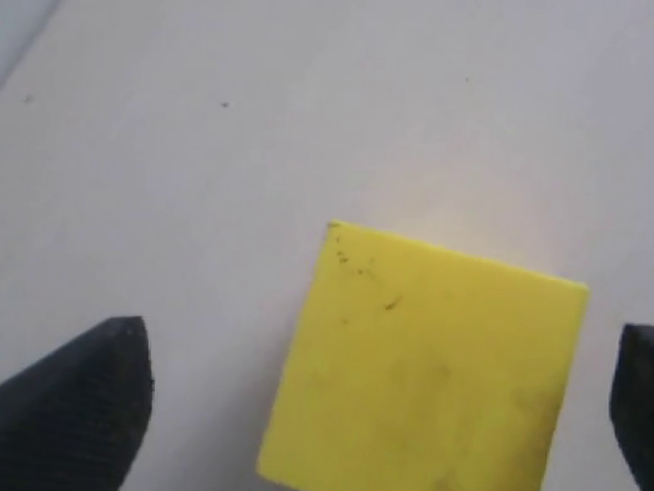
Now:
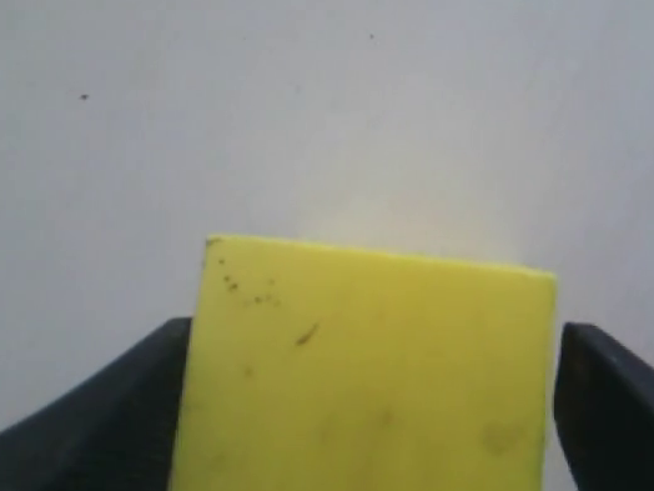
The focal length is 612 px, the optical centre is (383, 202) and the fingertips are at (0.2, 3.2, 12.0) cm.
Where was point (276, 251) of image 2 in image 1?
[382, 239]
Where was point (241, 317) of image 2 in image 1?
[346, 282]
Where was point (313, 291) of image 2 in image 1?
[405, 272]
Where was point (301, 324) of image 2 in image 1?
[389, 294]
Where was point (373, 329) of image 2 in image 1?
[447, 306]
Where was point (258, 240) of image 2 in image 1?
[365, 229]
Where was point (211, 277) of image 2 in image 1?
[328, 250]
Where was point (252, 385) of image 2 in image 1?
[346, 331]
